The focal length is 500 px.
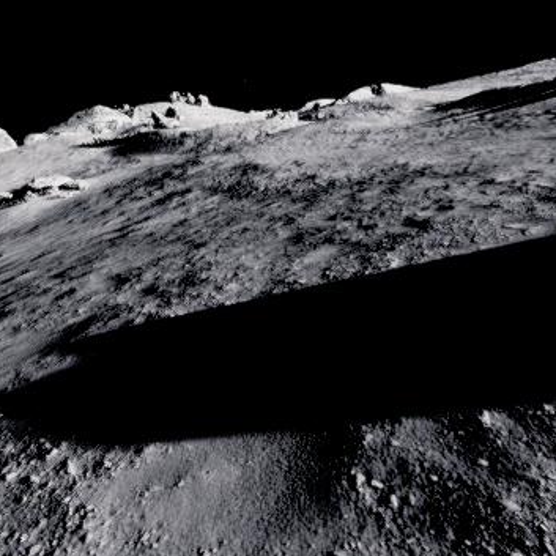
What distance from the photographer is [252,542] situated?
101 inches

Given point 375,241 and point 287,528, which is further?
point 375,241

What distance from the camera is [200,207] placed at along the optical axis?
1785 cm

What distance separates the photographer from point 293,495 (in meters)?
2.81

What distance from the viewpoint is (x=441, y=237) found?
6948 millimetres

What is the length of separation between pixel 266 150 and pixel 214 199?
52.6 feet

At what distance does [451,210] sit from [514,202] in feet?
2.77

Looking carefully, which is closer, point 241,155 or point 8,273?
point 8,273

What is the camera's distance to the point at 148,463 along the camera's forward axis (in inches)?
129

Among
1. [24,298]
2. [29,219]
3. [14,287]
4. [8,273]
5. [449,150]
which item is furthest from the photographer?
[29,219]

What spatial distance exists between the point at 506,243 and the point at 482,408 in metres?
3.40

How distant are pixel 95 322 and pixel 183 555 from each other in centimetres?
438

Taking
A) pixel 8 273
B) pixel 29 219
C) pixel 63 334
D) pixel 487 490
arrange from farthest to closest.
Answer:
pixel 29 219
pixel 8 273
pixel 63 334
pixel 487 490

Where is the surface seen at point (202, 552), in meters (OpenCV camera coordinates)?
(-0.38, 1.23, 2.55)

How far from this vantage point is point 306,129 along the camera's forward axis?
4030 centimetres

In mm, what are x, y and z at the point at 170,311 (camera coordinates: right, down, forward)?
(-1343, 373, 6225)

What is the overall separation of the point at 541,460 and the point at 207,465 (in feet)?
5.55

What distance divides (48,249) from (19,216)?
52.4 ft

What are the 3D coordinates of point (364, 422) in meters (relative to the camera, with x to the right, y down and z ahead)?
(0.47, 0.81, 3.30)

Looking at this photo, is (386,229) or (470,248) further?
(386,229)

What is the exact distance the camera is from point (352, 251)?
7.23m

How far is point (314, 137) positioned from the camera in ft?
121

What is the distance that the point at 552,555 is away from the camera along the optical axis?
2.30 meters
